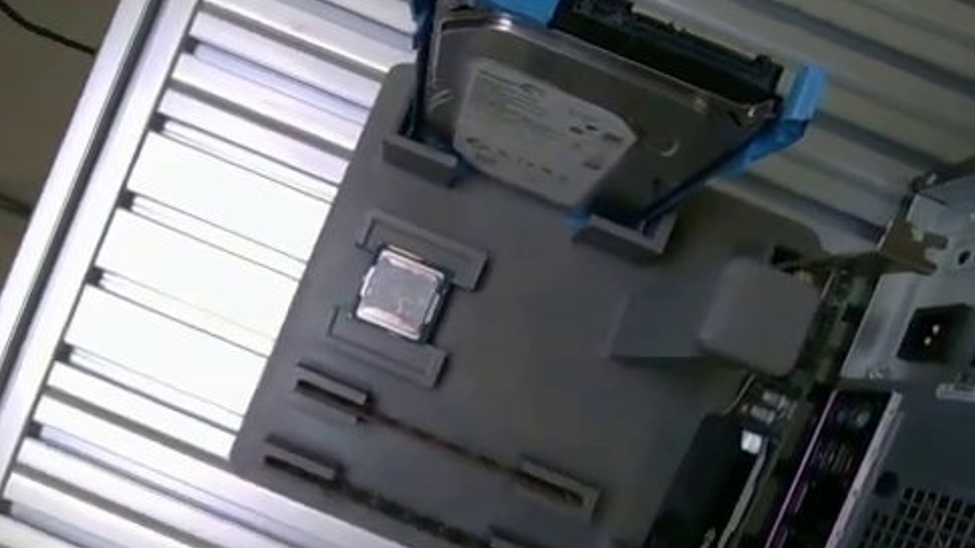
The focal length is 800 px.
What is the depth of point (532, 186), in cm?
34.8
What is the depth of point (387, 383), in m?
0.366
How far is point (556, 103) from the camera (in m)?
0.257
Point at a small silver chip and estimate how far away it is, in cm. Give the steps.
Location: (399, 297)
Edges: (366, 279), (439, 309)
Size in pixels = sqrt((439 - 366)**2 + (309 - 279)**2) = 79 px
Real size ~ 3.5 cm
Depth = focal length * real size / size in pixels = 800 * 3.5 / 79 = 35.4 cm
